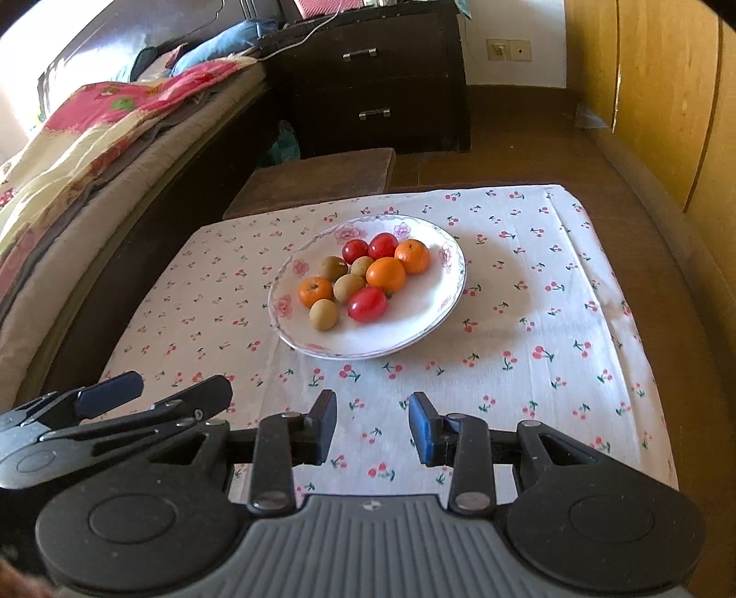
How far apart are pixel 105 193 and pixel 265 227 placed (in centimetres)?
27.5

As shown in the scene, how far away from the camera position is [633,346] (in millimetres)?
229

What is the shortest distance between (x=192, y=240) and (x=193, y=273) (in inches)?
4.05

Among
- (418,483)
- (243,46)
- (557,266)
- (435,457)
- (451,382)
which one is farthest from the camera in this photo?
(243,46)

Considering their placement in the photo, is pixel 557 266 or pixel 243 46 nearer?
pixel 557 266

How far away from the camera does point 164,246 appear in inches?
19.78

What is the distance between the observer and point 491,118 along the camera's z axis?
1.09 metres

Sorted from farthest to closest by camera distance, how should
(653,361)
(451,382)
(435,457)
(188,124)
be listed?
(188,124)
(653,361)
(451,382)
(435,457)

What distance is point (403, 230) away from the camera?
356 millimetres

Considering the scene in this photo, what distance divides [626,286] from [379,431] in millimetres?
639

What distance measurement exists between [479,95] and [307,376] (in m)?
1.31

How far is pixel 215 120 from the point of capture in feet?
2.02

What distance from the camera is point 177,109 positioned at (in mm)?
528

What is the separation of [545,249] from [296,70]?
0.89 m

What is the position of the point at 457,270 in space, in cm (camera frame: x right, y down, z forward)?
(7.5, -4.3, 29.2)

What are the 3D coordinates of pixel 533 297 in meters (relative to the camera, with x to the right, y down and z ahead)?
(0.149, -0.020, 0.290)

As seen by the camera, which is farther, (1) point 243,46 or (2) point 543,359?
(1) point 243,46

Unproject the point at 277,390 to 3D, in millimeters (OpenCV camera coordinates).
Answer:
(-84, 63, 292)

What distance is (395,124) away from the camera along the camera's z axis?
2.997ft

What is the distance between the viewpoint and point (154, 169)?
46.5cm

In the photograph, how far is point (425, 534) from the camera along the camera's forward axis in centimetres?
4.9

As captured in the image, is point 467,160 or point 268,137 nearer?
point 268,137

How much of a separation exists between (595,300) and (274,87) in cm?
101.5
